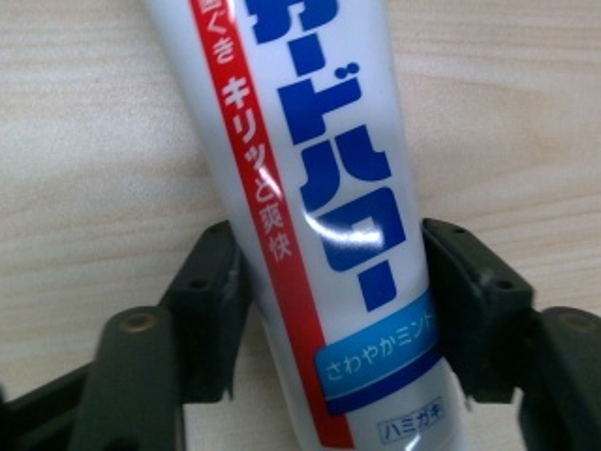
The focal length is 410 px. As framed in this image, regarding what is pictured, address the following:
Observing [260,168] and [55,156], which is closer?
[260,168]

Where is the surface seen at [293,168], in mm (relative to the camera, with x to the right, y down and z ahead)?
(-1, -10, 71)

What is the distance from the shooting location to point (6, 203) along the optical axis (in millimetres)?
98

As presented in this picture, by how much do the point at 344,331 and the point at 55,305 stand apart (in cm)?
7.7

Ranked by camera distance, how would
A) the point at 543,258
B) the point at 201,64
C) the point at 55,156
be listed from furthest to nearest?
the point at 543,258, the point at 55,156, the point at 201,64

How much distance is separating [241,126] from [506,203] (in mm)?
91

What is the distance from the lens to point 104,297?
0.346ft

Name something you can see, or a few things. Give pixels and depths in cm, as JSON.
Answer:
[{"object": "white toothpaste tube", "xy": [320, 233], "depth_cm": 7.3}]

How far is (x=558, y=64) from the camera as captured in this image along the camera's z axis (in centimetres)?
12.2

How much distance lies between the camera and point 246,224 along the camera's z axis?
0.246ft

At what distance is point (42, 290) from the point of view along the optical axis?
102 mm

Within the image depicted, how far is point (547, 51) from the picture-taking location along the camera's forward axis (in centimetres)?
12.0

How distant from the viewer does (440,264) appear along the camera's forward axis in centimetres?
8.4

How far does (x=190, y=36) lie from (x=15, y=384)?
98 millimetres

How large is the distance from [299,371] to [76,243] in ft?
0.218

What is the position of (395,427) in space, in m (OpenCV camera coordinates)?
(0.018, 0.038, 0.077)

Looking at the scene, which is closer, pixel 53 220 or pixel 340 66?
pixel 340 66

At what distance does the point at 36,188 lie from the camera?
0.325 ft
